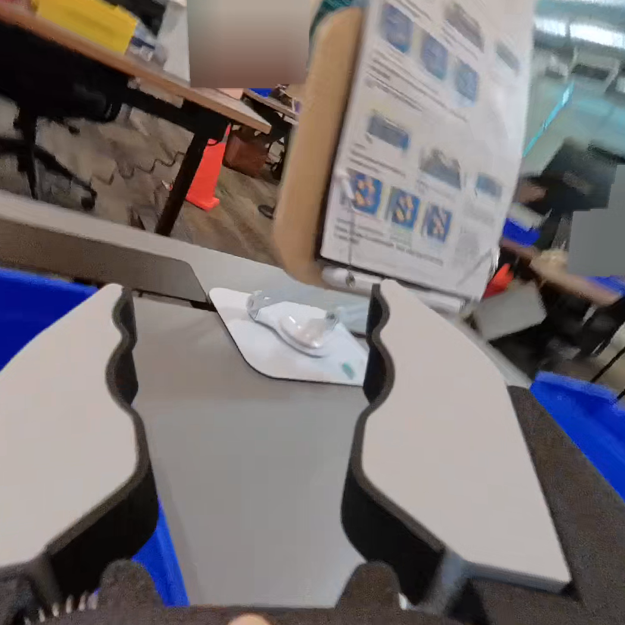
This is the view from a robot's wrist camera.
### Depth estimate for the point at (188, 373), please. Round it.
around 44cm

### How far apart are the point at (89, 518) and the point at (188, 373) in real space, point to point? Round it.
around 39cm

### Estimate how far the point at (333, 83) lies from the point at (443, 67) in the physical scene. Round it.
around 15cm

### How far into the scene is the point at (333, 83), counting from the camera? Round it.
around 41cm

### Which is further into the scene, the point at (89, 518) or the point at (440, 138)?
the point at (440, 138)

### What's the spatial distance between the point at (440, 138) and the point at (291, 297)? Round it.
around 31cm

